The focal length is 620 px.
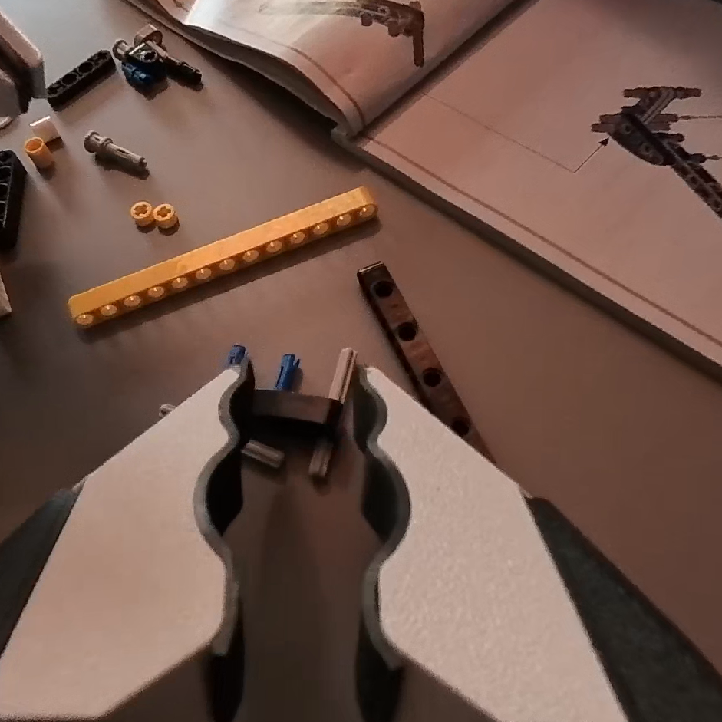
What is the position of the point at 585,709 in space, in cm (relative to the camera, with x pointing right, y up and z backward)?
(2.3, -3.7, -6.4)

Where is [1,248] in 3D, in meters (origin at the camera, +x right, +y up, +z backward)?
(-0.125, 0.038, -0.208)

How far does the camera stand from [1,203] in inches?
8.20

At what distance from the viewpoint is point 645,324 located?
0.18 meters

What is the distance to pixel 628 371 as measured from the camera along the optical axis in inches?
7.05

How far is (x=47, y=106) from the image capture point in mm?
242

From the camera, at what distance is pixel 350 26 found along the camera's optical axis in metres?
0.22

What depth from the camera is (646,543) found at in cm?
15.6

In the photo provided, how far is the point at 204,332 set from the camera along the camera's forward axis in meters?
0.19

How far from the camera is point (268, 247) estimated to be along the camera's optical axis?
0.650ft

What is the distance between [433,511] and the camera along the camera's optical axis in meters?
0.09

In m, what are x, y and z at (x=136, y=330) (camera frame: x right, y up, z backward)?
(-0.072, 0.009, -0.191)
